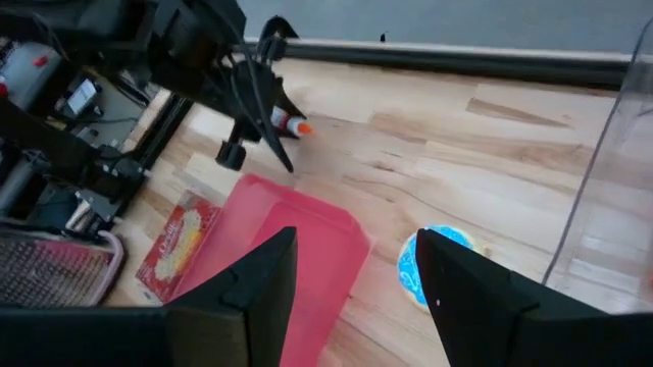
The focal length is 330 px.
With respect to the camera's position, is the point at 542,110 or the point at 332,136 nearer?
the point at 542,110

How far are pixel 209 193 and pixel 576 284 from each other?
19.68 inches

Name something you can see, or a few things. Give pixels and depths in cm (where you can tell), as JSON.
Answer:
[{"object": "pink tray", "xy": [321, 249], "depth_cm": 40.3}, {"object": "blue donut", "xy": [409, 272]}]

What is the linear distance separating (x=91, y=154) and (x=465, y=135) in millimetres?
640

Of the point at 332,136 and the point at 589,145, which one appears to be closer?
the point at 589,145

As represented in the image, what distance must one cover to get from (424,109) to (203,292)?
0.40 meters

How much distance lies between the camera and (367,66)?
50.0 centimetres

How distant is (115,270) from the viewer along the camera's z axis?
1.874 ft

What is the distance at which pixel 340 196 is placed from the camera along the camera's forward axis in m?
0.43

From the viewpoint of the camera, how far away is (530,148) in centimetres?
33.8

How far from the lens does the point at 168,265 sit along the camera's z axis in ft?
1.67

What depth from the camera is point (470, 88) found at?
0.40 metres

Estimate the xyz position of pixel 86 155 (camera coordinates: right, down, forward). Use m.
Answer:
(-0.437, -0.057, 0.594)

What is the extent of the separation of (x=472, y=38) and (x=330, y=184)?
56.50 inches

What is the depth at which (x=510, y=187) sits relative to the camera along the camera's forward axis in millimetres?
331

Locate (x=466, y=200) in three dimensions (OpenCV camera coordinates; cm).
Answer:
(14.5, 1.4, 34.6)

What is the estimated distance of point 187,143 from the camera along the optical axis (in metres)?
0.66

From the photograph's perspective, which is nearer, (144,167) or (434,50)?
(434,50)
